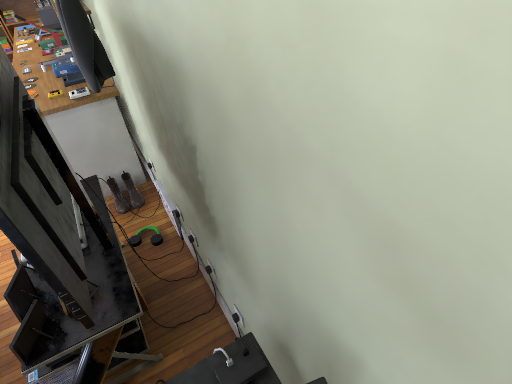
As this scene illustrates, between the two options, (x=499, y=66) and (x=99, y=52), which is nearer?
(x=499, y=66)

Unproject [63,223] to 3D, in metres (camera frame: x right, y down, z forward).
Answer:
(-0.641, 0.105, 1.096)

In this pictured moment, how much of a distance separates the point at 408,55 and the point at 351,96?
74 mm

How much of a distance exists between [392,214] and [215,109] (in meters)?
0.465

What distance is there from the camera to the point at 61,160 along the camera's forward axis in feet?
4.076

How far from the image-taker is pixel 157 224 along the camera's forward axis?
2.490m

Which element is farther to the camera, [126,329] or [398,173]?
[126,329]

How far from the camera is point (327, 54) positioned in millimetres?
324

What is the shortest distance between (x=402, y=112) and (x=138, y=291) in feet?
6.060

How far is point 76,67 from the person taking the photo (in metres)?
2.665

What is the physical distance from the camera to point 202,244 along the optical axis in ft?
5.593

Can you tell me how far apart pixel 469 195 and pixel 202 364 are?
2.954ft

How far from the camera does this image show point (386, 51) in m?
0.262

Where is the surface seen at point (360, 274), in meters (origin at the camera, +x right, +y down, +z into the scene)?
(0.136, 0.107, 0.428)

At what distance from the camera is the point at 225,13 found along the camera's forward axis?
0.482 metres

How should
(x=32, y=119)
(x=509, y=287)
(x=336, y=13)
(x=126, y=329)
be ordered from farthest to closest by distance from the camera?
(x=126, y=329)
(x=32, y=119)
(x=336, y=13)
(x=509, y=287)

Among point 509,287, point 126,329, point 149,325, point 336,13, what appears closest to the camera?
point 509,287

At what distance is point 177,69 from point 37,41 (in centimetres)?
355.2

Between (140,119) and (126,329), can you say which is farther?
(140,119)

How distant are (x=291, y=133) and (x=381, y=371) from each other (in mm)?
369

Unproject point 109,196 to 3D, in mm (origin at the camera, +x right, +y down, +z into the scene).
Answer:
(-1241, 38, 2792)

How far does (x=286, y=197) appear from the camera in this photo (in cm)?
54.2

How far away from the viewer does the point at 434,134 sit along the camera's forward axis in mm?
252
